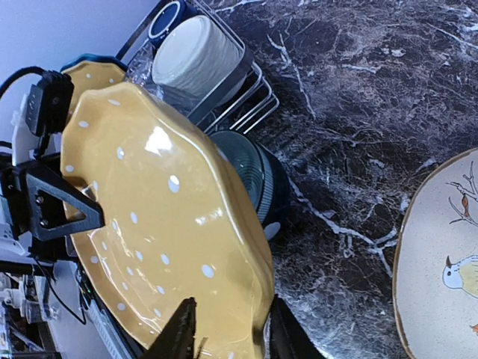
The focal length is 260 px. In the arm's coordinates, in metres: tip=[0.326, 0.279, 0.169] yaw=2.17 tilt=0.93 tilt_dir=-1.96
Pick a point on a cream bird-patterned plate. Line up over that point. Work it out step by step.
Cream bird-patterned plate: pixel (435, 267)
Where the gripper would land: (334, 273)
Offset right in the picture ≈ 0.095 m
Offset up in the picture ≈ -0.002 m
Picture right, in the arm's axes = (cos(yaw), sin(yaw)) = (cos(2.17), sin(2.17)) = (-0.564, 0.826)
Picture up, in the arm's axes = (-sin(yaw), cos(yaw)) = (-0.826, -0.564)
Move = offset right × picture right + offset up × picture up = 0.095 × (-0.564, 0.826) + (-0.002) × (-0.826, -0.564) = (-0.052, 0.080) m
Goal = tip + move = (0.326, 0.279) + (-0.052, 0.080) = (0.274, 0.359) m
Length of the move = √((-0.052)² + 0.080²) = 0.095 m
Lined up already (within 0.02 m)? 0.095 ≥ 0.02, so no
